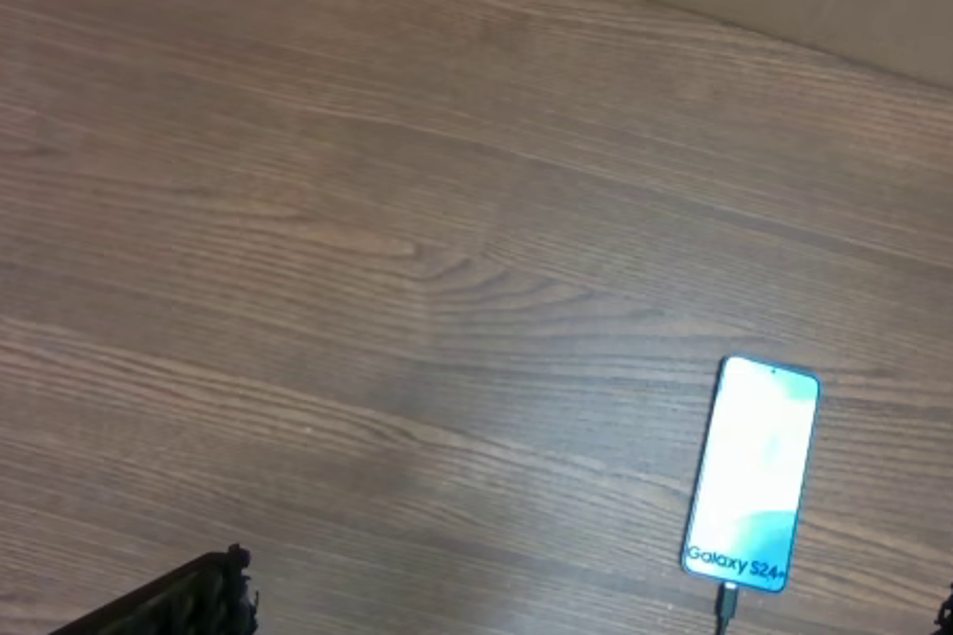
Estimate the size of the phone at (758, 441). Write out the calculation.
Physical size ≈ 15.6 cm
Edges: (731, 581), (774, 365)
Size in pixels = sqrt((774 - 731)^2 + (581 - 365)^2) = 220 px
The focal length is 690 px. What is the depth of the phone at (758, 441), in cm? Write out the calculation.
Depth = focal length * physical size / size in pixels = 690 * 15.6 / 220 = 48.9 cm
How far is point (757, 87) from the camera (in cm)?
56.0
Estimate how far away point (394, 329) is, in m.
0.48
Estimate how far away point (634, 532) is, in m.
0.48
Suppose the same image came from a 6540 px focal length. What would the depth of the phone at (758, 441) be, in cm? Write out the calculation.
Depth = focal length * physical size / size in pixels = 6540 * 15.6 / 220 = 463.7 cm
